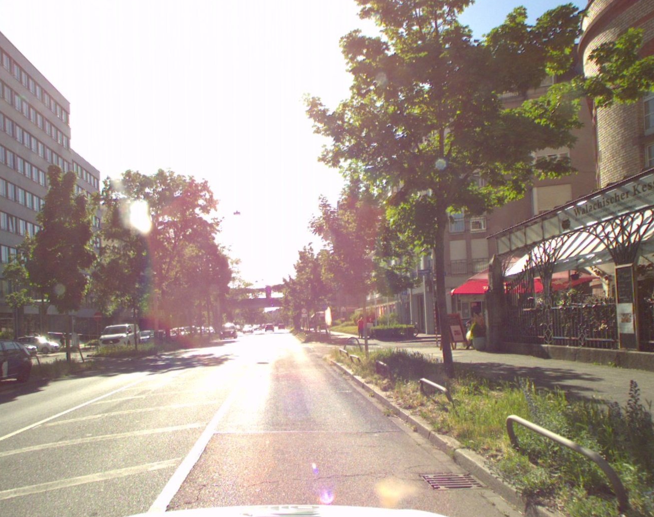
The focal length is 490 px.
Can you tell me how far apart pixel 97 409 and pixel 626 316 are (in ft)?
34.7

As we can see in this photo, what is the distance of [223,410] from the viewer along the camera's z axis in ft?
27.6

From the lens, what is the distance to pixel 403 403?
825 centimetres

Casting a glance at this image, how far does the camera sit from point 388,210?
9.47 m

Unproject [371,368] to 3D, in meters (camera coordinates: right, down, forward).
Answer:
(1.12, 2.87, 12.75)

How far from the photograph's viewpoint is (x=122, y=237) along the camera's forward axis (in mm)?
35069

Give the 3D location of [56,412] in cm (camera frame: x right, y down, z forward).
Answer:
(-517, 287, 849)

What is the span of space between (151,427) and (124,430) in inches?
15.8

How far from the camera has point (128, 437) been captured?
6177 millimetres

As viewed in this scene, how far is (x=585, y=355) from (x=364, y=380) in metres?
4.97

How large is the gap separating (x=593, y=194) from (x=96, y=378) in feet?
48.4

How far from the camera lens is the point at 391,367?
11.8 m

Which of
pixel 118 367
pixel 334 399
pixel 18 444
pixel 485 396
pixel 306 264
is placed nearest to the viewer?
pixel 18 444

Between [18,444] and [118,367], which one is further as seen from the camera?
[118,367]

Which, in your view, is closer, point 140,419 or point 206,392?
point 140,419

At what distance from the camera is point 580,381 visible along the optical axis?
8.59 meters

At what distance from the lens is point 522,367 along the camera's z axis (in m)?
11.0

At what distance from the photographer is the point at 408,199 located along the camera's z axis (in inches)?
410

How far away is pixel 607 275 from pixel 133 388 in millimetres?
11344

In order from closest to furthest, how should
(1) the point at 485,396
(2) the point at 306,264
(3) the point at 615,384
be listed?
(1) the point at 485,396
(3) the point at 615,384
(2) the point at 306,264

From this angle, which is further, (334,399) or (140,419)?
(334,399)

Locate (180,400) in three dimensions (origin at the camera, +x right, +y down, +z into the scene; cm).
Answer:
(-304, 286, 947)

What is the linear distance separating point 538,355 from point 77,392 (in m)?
12.1
